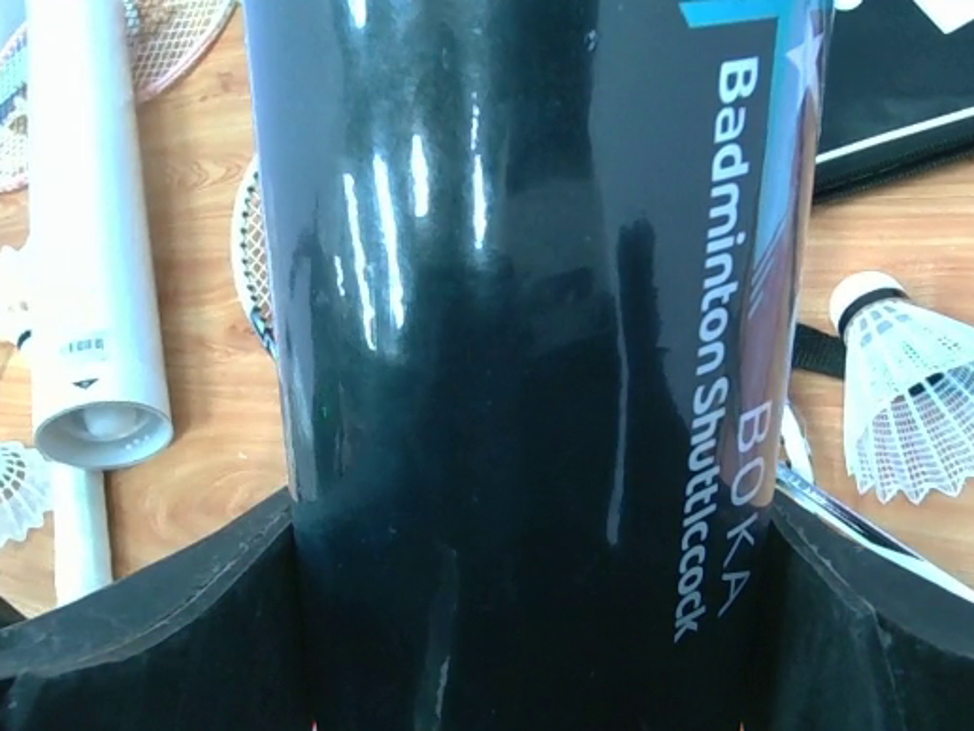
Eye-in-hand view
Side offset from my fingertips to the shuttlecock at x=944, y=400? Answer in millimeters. Right: 146 mm.
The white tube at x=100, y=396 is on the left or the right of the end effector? Left.
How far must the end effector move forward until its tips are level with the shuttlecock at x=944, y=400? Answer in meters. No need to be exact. 0.09 m.
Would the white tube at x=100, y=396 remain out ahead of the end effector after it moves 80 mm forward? Yes.
